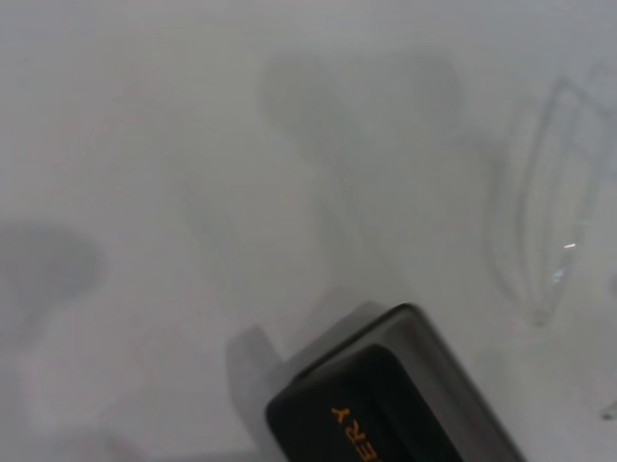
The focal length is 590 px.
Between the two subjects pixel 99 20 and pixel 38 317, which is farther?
pixel 99 20

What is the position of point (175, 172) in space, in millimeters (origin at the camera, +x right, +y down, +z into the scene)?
(-54, -26, 253)

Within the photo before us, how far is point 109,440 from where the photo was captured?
21.8 cm

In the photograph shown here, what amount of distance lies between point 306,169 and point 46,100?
4.48 inches

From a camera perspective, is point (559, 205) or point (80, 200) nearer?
point (80, 200)

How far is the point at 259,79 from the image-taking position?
0.908 feet

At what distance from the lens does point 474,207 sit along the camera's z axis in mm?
285

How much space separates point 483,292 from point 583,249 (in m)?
0.064

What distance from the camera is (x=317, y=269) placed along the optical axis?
0.255 metres

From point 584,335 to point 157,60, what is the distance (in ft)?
0.773

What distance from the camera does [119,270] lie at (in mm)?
236

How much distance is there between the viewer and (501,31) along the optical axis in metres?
0.328

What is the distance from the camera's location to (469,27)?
0.323 meters

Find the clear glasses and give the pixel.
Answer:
[540,221]

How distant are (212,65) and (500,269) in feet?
0.540

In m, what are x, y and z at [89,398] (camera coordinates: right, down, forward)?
(-0.079, 0.061, 0.220)

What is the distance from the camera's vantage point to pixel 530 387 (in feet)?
0.869
